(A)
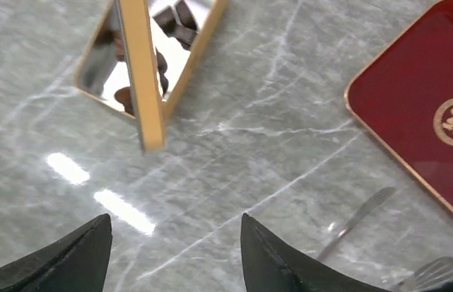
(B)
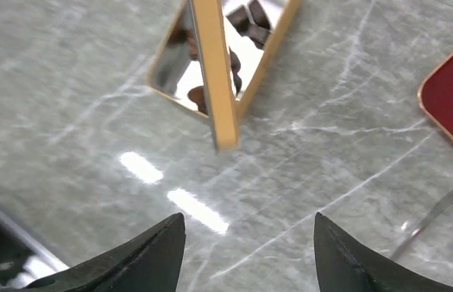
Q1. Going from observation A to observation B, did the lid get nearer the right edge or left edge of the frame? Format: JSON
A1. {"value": "right edge"}

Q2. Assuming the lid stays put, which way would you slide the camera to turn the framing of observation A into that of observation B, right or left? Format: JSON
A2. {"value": "left"}

